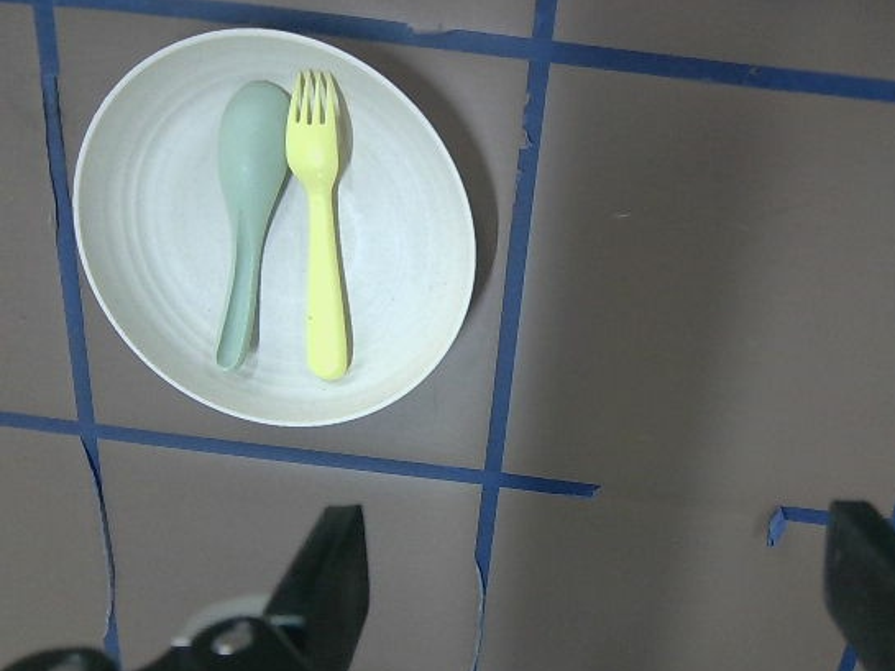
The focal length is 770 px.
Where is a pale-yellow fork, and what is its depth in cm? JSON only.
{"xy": [322, 222], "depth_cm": 38.8}
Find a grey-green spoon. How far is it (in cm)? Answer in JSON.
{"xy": [248, 205], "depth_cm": 38.1}
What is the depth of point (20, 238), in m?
0.41
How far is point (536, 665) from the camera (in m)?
0.50
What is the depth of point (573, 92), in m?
0.37
